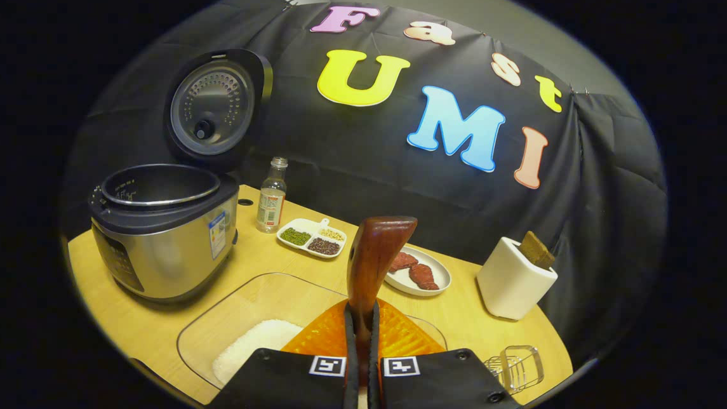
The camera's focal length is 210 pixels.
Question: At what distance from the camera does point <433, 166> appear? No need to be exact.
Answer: roughly 75 centimetres

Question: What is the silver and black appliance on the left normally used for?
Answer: Cooking rice

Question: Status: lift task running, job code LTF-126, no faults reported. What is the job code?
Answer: The job code is LTF-126.

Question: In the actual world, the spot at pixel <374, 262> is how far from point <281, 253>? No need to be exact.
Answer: roughly 38 centimetres

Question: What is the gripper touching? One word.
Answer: Handle

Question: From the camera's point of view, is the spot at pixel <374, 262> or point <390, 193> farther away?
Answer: point <390, 193>

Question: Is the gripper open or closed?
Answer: Closed on something

